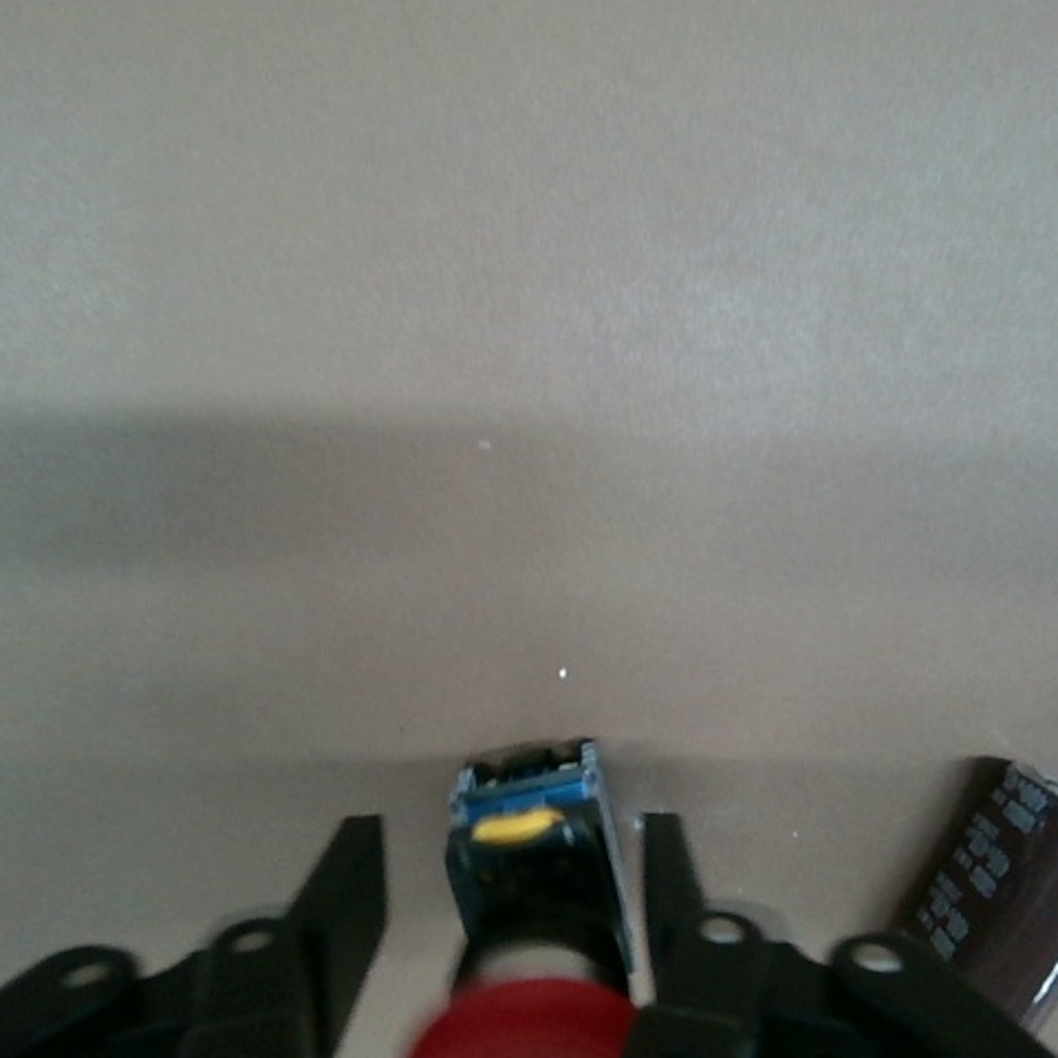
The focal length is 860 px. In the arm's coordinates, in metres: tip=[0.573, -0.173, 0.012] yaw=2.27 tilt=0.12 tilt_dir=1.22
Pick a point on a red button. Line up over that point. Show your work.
Red button: pixel (527, 1023)
Where the gripper would land: (513, 861)
Gap right in the image ≈ 0.001 m
Gap up in the image ≈ 0.008 m (measured parallel to the ground, though from here the point appears below the landing spot)
Image right, in the arm's axes = (cos(yaw), sin(yaw)) = (cos(2.27), sin(2.27)) = (-0.644, 0.765)
Image up, in the arm's axes = (-sin(yaw), cos(yaw)) = (-0.765, -0.644)
Move = gap right * image right + gap up * image up = 0.001 * (-0.644, 0.765) + 0.008 * (-0.765, -0.644) = (-0.007, -0.004) m
New position = tip + move = (0.573, -0.173) + (-0.007, -0.004) = (0.566, -0.177) m
Length of the move = sqrt((-0.007)^2 + (-0.004)^2) = 0.008 m
Lined up to begin with (within 0.02 m)? 0.008 < 0.02, so yes
